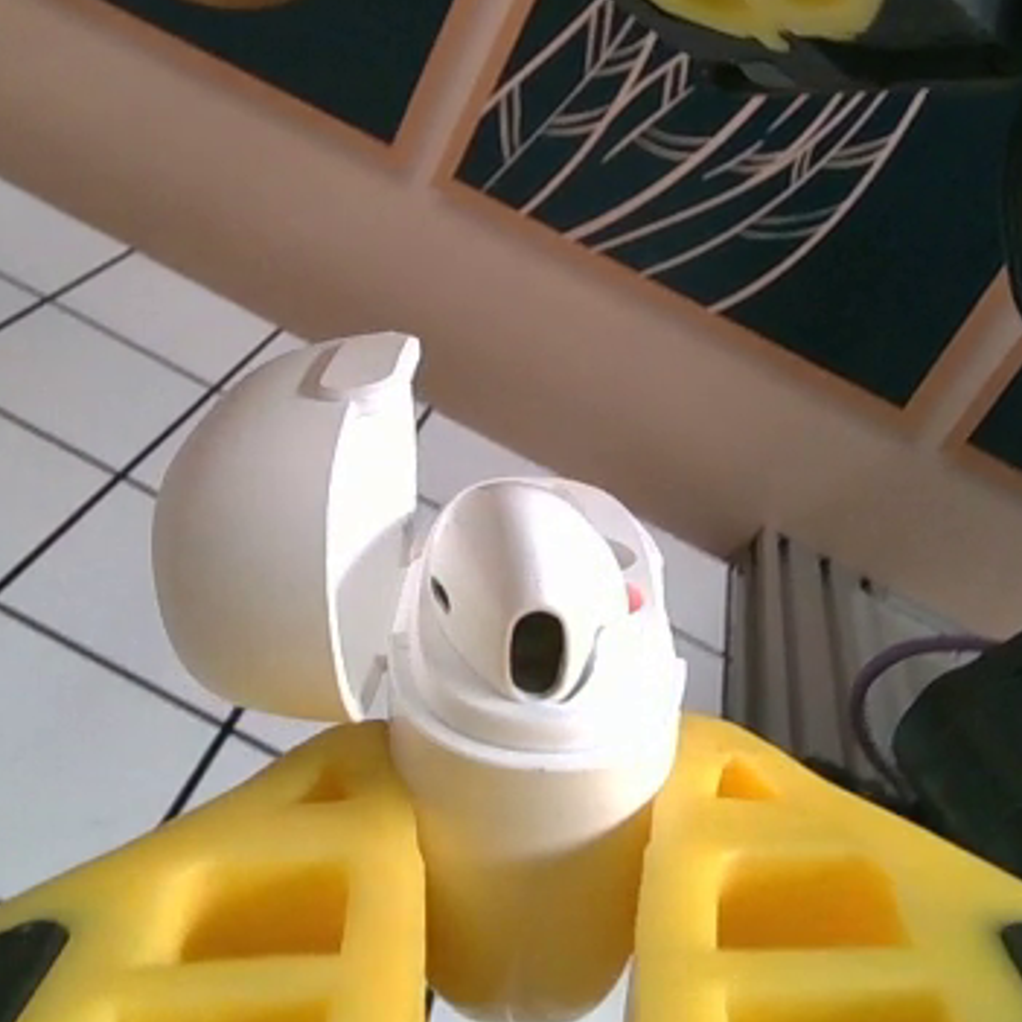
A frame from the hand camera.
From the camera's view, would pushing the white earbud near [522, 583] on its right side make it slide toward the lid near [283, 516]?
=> yes
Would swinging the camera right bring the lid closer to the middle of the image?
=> no
